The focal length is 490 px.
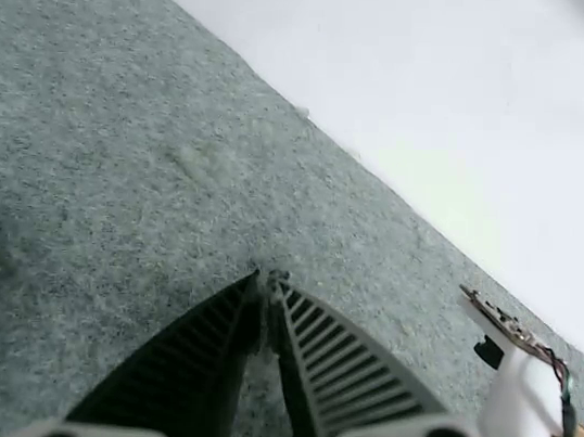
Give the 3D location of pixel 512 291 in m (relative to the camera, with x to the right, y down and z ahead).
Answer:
(0.223, 0.074, 0.506)

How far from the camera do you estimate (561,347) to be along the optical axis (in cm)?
49.7

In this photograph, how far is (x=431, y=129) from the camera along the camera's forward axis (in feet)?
1.423

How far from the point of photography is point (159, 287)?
0.773 ft

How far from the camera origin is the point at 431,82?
0.412 metres

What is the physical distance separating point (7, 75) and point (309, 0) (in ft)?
0.787

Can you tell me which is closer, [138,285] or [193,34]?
[138,285]

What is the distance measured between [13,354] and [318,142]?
30.5cm

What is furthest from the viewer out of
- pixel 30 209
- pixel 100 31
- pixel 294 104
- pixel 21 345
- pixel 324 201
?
pixel 294 104

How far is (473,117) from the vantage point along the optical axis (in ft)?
1.378

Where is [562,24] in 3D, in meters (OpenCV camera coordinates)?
(0.199, -0.143, 0.369)

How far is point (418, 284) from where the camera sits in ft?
1.294

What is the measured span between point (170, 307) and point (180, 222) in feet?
0.179

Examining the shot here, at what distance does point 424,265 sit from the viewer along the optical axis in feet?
1.379

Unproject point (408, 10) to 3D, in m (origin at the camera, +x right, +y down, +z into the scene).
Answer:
(0.090, -0.162, 0.386)

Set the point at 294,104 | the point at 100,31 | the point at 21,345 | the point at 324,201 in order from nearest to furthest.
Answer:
the point at 21,345
the point at 100,31
the point at 324,201
the point at 294,104

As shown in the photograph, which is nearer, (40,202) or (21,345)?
(21,345)

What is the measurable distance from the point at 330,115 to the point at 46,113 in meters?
0.255

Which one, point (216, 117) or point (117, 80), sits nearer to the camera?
point (117, 80)

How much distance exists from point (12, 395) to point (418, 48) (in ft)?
1.195

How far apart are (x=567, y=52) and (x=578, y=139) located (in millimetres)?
74

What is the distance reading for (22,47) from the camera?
0.895 feet

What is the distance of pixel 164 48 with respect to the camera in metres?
0.364
